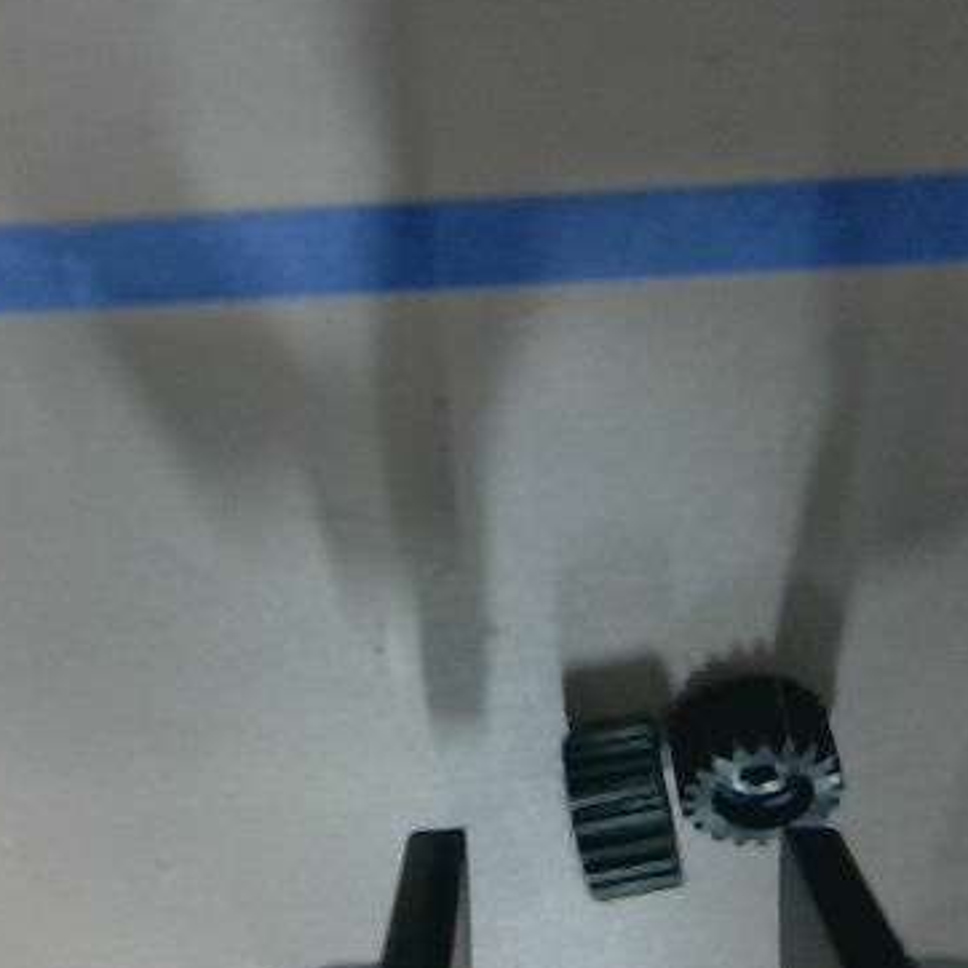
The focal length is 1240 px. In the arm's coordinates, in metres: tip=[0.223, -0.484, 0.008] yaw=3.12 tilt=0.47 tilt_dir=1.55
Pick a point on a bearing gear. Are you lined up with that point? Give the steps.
Bearing gear: at (712, 782)
Where the gripper would land: (619, 863)
Error right in the image ≈ 0.012 m
Error up in the image ≈ 0.013 m
Image right, in the arm's axes = (cos(yaw), sin(yaw)) = (cos(3.12), sin(3.12)) = (-1.000, 0.022)
Image up, in the arm's axes = (-sin(yaw), cos(yaw)) = (-0.022, -1.000)
Move = error right × image right + error up × image up = 0.012 × (-1.000, 0.022) + 0.013 × (-0.022, -1.000) = (-0.012, -0.013) m
New position = tip + move = (0.223, -0.484) + (-0.012, -0.013) = (0.211, -0.497) m
Length of the move = √((-0.012)² + (-0.013)²) = 0.018 m
Lined up (within 0.02 m)? 0.018 < 0.02, so yes
